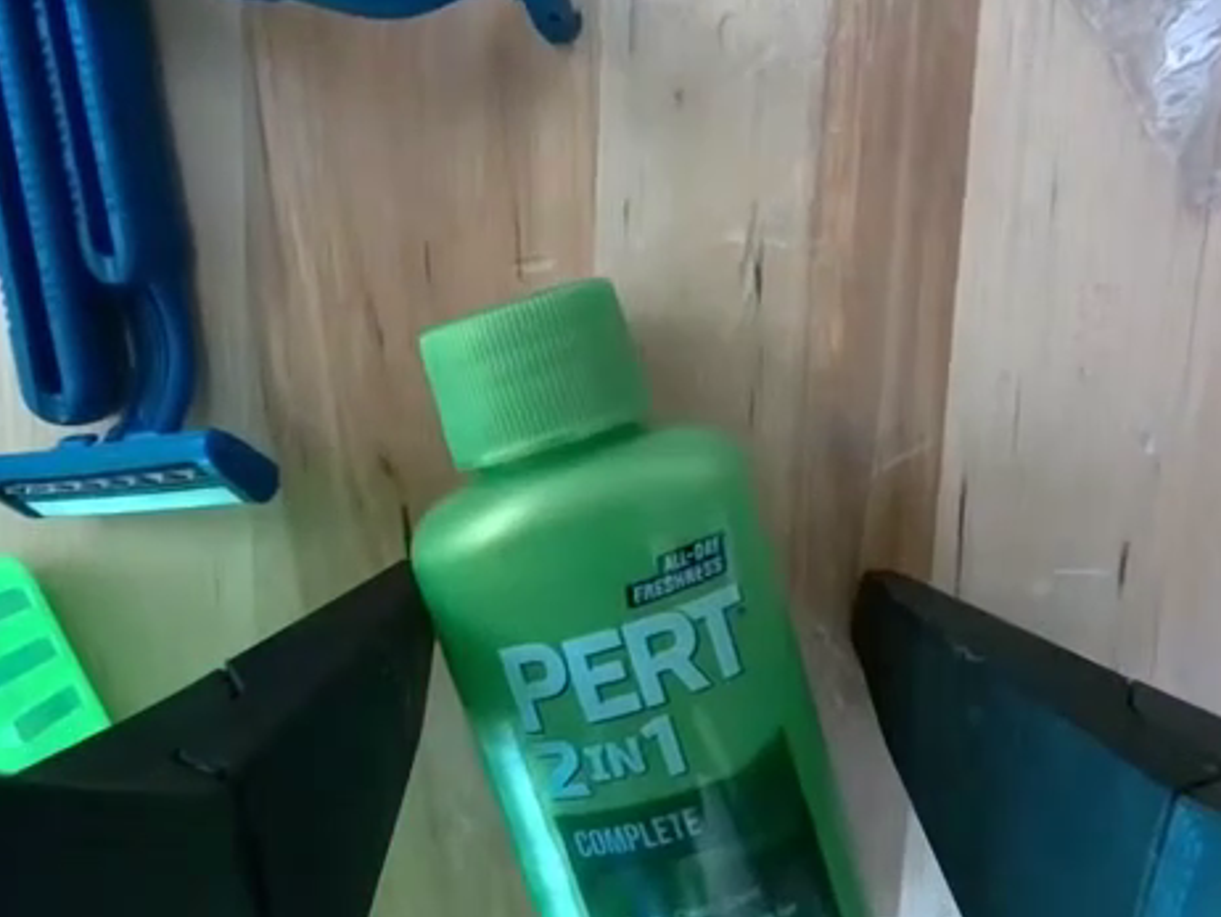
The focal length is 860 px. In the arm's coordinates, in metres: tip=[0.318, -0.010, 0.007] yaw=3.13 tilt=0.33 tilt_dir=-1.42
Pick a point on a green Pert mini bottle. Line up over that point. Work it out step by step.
Green Pert mini bottle: pixel (635, 728)
Going straight down, the gripper lands at: (654, 619)
Error right in the picture ≈ -0.003 m
Error up in the picture ≈ -0.006 m
Picture right, in the arm's axes = (cos(yaw), sin(yaw)) = (cos(3.13), sin(3.13)) = (-1.000, 0.012)
Picture up, in the arm's axes = (-sin(yaw), cos(yaw)) = (-0.012, -1.000)
Move = error right * picture right + error up * picture up = -0.003 * (-1.000, 0.012) + (-0.006) * (-0.012, -1.000) = (0.003, 0.006) m
New position = tip + move = (0.318, -0.010) + (0.003, 0.006) = (0.321, -0.004) m
Distance to move = sqrt(0.003^2 + 0.006^2) = 0.007 m
Lined up already (within 0.02 m)? 0.007 < 0.02, so yes
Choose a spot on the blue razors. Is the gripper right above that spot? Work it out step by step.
Blue razors: pixel (67, 225)
Going straight down, the gripper lands at: (654, 619)
Error right in the picture ≈ -0.071 m
Error up in the picture ≈ 0.048 m
Picture right, in the arm's axes = (cos(yaw), sin(yaw)) = (cos(3.13), sin(3.13)) = (-1.000, 0.012)
Picture up, in the arm's axes = (-sin(yaw), cos(yaw)) = (-0.012, -1.000)
Move = error right * picture right + error up * picture up = -0.071 * (-1.000, 0.012) + 0.048 * (-0.012, -1.000) = (0.070, -0.049) m
New position = tip + move = (0.318, -0.010) + (0.070, -0.049) = (0.388, -0.059) m
Distance to move = sqrt(0.070^2 + (-0.049)^2) = 0.085 m
Lined up (within 0.02 m)? 0.085 >= 0.02, so no
